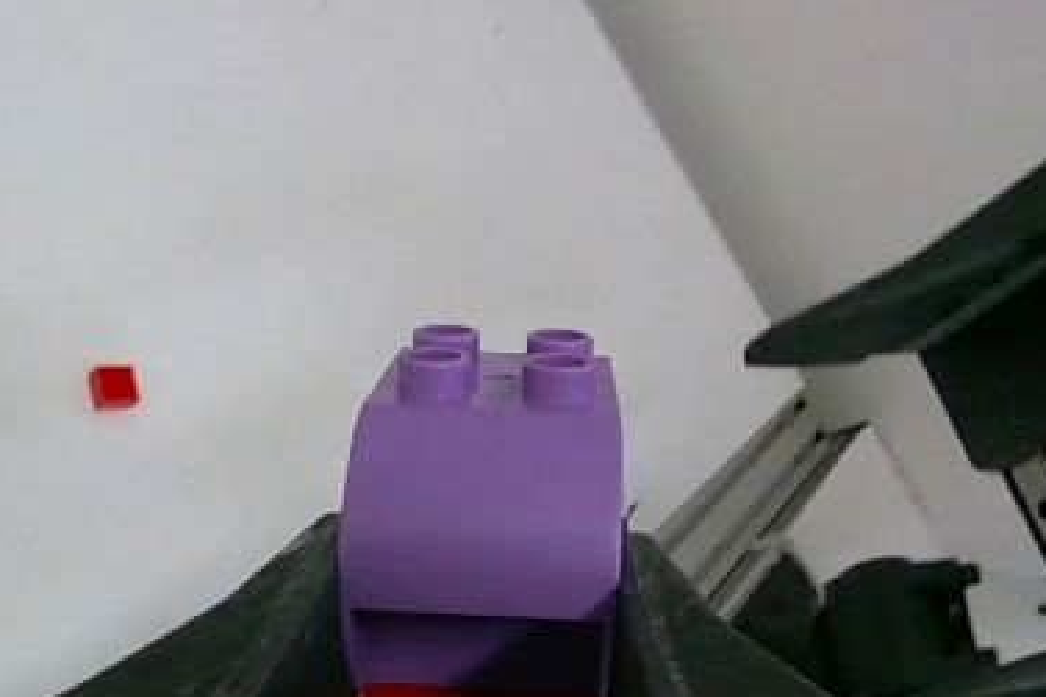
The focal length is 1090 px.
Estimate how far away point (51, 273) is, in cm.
45.6
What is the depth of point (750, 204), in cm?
87.2
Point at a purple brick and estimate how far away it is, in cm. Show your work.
Position in the image: (486, 459)
Endpoints: (345, 503), (623, 513)
Size in the image = √((623 - 345)² + (513 - 503)²) = 278 px
True size ≈ 3.2 cm
Distance from the camera = focal length × true size / size in the image = 1090 × 3.2 / 278 = 12.5 cm
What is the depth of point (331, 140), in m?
0.596
